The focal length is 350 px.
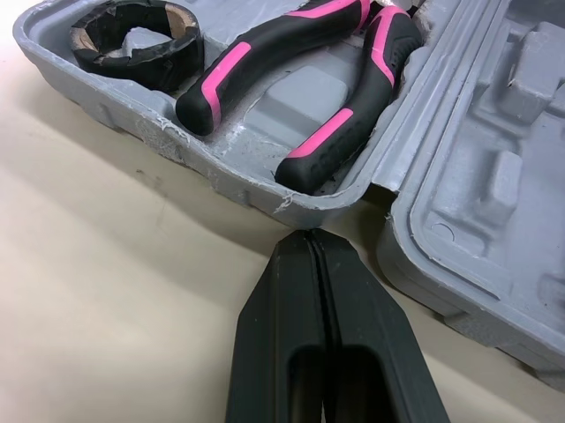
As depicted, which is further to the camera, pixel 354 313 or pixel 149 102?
pixel 149 102

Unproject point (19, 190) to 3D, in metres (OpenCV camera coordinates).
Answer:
(-0.074, -0.006, 0.098)

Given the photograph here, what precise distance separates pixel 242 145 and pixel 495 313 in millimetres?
81

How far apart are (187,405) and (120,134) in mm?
82

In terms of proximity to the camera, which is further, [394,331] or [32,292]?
[32,292]

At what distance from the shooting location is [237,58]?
104 millimetres

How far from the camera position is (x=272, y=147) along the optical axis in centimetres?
11.1

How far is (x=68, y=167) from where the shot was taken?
0.340 feet

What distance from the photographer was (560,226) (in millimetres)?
104

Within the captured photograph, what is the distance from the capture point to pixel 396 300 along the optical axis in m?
0.093

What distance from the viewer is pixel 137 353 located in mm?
81

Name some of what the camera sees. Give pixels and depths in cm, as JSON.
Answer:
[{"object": "black tape roll", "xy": [135, 32], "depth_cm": 12.0}]

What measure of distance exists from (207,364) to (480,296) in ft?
0.207

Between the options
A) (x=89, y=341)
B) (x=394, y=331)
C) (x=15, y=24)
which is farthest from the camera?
(x=15, y=24)

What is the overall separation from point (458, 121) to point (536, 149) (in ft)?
0.135

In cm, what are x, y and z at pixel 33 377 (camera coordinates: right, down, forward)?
(-5.4, 3.6, 7.6)

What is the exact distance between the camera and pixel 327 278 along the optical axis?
71 millimetres

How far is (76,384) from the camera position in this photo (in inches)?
2.99
